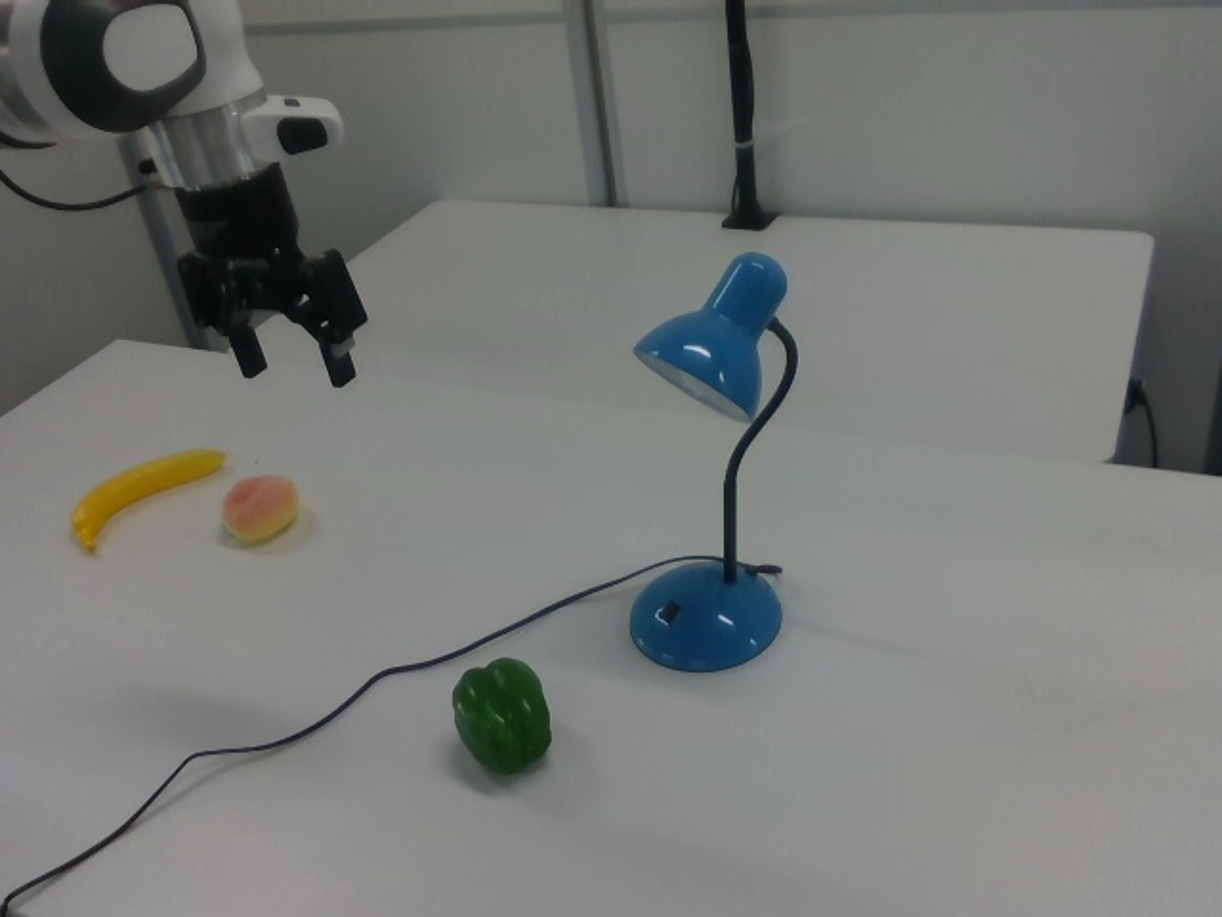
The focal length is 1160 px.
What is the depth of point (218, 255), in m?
0.817
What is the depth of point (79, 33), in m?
0.654
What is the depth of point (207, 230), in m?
0.809
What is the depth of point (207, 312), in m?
0.898
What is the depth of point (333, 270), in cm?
83.0
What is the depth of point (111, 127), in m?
0.689
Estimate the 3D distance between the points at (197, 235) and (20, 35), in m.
0.188
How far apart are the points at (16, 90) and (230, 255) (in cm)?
17.8
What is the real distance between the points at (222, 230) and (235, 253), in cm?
1.8
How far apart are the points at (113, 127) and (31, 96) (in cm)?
4.5
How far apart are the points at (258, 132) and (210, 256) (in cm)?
9.8
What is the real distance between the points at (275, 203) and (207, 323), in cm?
13.9
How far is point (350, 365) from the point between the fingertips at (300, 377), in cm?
5.5
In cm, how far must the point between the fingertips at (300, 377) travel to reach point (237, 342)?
5.5
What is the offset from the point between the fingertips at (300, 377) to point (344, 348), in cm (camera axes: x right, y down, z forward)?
4.3, -1.9, -3.8
